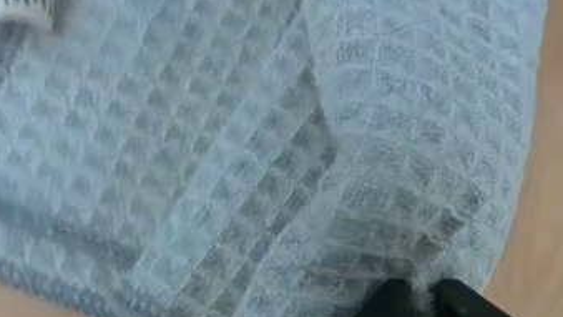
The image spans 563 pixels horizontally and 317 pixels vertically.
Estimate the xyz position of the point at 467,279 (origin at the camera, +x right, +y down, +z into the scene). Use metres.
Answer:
(0.038, 0.025, 0.104)

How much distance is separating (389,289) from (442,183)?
2.6 centimetres

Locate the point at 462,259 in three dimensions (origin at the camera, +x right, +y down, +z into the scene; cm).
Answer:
(3.7, 2.1, 10.5)

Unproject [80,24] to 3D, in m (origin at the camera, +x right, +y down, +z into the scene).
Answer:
(-0.049, -0.033, 0.148)

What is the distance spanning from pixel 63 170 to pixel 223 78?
4.5 centimetres

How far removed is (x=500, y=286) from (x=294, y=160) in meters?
0.069

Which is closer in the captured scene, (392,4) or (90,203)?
(392,4)

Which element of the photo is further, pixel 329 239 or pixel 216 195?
pixel 216 195

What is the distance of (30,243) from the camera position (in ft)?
0.452

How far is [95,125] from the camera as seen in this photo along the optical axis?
143 mm

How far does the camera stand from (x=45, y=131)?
0.466ft

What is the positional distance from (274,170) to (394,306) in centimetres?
5.6

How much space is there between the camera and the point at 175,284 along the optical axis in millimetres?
132

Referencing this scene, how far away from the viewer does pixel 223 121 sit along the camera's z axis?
0.473 ft

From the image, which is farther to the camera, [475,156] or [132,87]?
[132,87]

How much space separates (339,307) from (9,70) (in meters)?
0.101

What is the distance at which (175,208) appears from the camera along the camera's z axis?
0.454ft

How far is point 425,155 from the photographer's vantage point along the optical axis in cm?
10.7

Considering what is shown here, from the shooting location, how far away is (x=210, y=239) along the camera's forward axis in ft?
0.437

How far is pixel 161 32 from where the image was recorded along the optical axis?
5.86 inches
